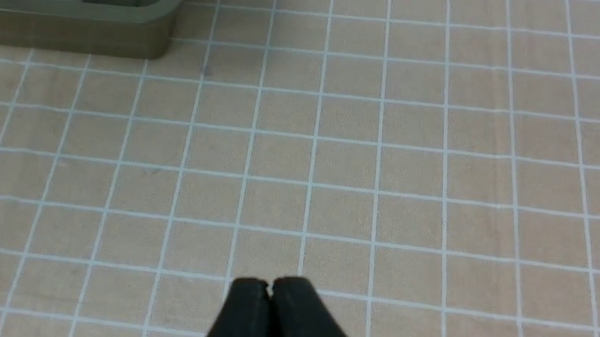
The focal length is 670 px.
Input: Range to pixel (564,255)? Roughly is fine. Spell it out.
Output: forty-eight centimetres
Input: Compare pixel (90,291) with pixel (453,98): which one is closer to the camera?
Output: pixel (90,291)
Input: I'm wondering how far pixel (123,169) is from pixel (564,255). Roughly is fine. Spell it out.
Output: thirty-two centimetres
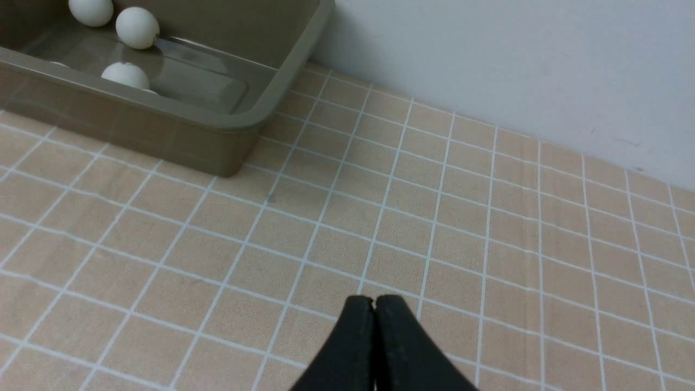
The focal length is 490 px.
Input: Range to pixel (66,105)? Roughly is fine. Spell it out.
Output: thirty-eight centimetres
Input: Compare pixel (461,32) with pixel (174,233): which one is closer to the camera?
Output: pixel (174,233)
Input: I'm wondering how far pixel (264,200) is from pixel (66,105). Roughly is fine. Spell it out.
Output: seventeen centimetres
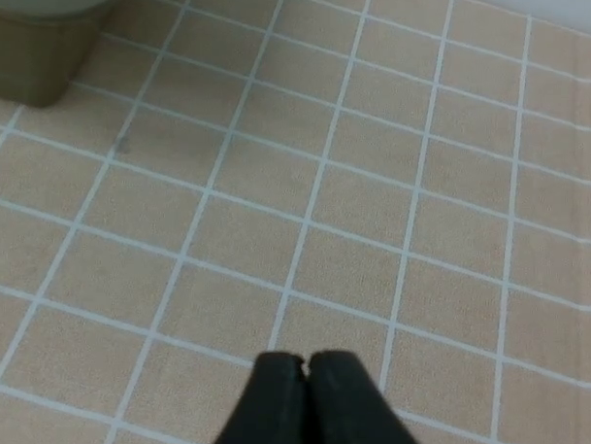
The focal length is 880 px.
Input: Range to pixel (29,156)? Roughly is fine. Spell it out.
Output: thirty-nine centimetres
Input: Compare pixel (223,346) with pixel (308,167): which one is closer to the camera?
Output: pixel (223,346)
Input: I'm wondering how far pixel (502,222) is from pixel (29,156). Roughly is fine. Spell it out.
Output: twenty-three centimetres
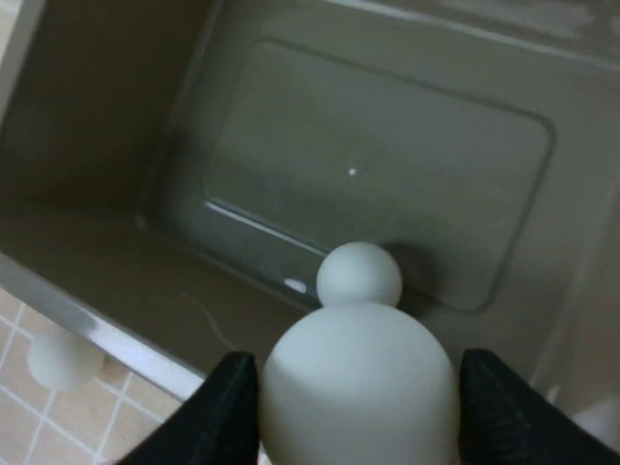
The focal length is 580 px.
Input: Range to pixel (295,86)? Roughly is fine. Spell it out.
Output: thirty-two centimetres
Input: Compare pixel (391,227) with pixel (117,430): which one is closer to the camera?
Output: pixel (391,227)
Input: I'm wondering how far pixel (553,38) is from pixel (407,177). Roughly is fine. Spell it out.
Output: nine centimetres
